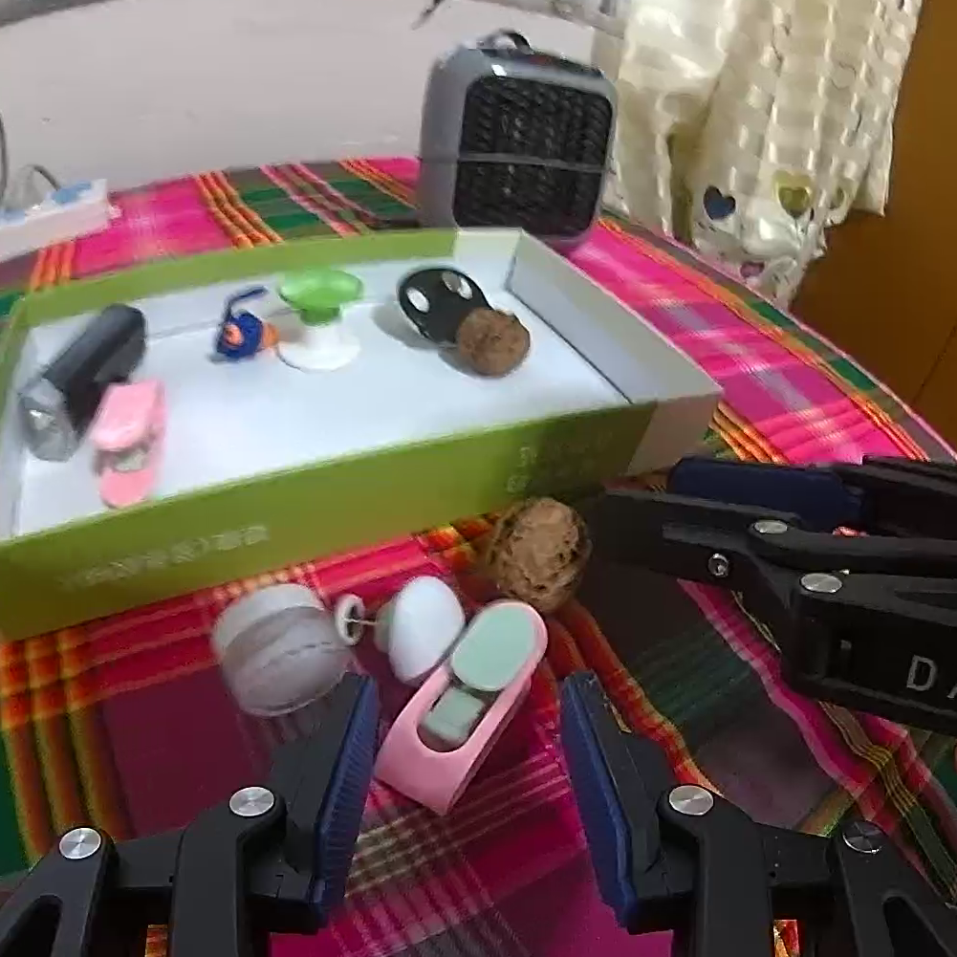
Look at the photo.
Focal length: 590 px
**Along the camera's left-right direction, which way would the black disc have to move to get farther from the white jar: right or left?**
Right

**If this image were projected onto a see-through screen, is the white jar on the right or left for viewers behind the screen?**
Right

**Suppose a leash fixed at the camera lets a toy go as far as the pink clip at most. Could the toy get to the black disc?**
No

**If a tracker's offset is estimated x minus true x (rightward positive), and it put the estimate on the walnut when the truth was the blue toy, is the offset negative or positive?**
Positive

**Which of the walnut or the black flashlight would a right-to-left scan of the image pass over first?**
The walnut

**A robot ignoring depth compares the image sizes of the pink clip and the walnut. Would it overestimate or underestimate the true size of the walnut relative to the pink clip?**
Underestimate

